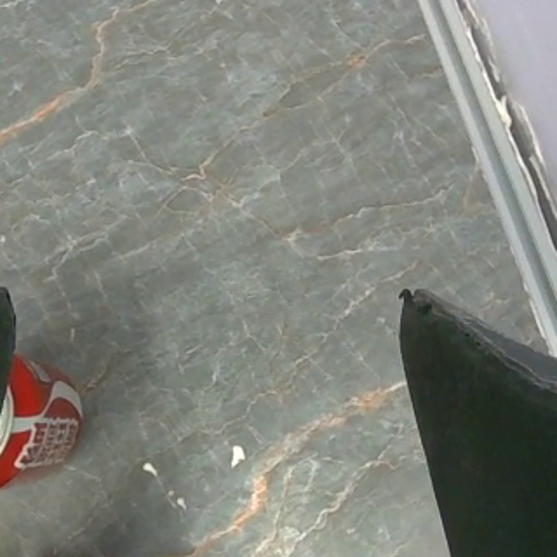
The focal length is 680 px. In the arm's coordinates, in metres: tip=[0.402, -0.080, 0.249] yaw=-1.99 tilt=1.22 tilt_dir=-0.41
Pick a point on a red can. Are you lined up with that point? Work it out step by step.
Red can: at (40, 416)
Where the gripper would land if lowered straight down: (214, 407)
Error right in the picture ≈ -0.070 m
Error up in the picture ≈ -0.012 m
Picture right, in the arm's axes = (cos(yaw), sin(yaw)) = (cos(-1.99), sin(-1.99)) = (-0.407, -0.913)
Picture up, in the arm's axes = (-sin(yaw), cos(yaw)) = (0.913, -0.407)
Move = error right × picture right + error up × picture up = -0.070 × (-0.407, -0.913) + (-0.012) × (0.913, -0.407) = (0.018, 0.069) m
Target = tip + move = (0.402, -0.080) + (0.018, 0.069) = (0.420, -0.011) m
Length of the move = √(0.018² + 0.069²) = 0.071 m
Lined up (within 0.02 m)? 0.071 ≥ 0.02, so no
